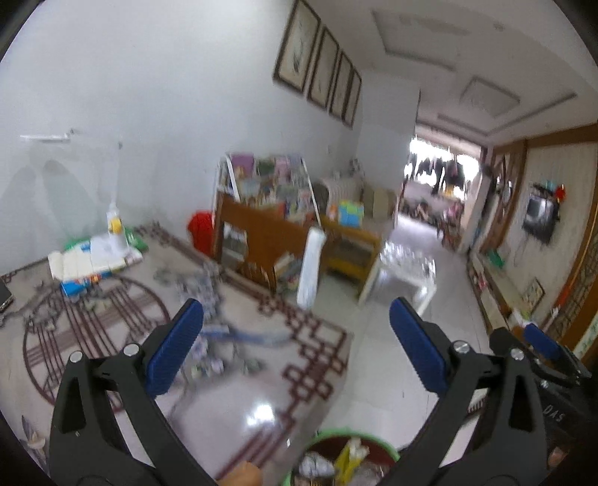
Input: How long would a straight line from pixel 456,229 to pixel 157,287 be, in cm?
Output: About 503.6 cm apart.
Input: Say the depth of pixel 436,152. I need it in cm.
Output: 450.8 cm or so.
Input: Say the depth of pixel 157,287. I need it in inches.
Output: Close to 20.6 in.
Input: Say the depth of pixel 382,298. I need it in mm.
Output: Approximately 2000 mm.
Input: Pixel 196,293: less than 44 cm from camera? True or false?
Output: false
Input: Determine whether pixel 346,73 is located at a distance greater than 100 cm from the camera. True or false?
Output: true
